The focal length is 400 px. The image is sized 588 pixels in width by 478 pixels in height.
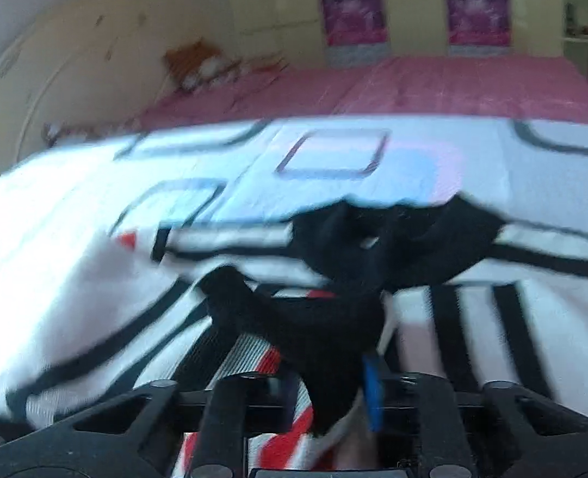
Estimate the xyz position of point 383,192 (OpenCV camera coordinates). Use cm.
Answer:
(7.7, -4.1, 34.6)

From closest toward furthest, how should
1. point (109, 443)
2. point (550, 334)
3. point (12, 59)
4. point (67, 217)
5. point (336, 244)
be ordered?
1. point (109, 443)
2. point (550, 334)
3. point (336, 244)
4. point (67, 217)
5. point (12, 59)

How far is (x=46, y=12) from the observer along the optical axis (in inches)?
45.98

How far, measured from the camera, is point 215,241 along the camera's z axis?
0.330 m

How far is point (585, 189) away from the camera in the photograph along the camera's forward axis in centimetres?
29.5

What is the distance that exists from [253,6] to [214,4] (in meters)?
0.280

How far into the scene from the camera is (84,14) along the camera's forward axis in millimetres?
1301

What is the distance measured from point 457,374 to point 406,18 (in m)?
2.444

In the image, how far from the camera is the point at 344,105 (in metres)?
1.317

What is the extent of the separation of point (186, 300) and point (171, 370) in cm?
5.9

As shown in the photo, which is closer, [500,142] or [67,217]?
[500,142]

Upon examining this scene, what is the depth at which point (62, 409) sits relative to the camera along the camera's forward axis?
208mm

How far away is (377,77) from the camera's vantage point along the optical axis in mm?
1496

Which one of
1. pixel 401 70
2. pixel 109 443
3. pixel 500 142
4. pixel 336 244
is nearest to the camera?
pixel 109 443

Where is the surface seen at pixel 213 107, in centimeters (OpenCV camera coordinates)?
(-34.9, -55.8, 165.1)

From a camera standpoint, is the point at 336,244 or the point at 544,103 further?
the point at 544,103

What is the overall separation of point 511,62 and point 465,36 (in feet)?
2.343

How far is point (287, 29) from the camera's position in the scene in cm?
236.2

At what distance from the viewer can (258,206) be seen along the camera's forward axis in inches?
14.56

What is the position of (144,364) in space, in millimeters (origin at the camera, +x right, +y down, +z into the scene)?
(-88, 71, 218)

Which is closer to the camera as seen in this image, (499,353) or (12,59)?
(499,353)

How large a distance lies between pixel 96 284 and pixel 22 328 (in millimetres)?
100

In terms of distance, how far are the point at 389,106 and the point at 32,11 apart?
1.362 meters
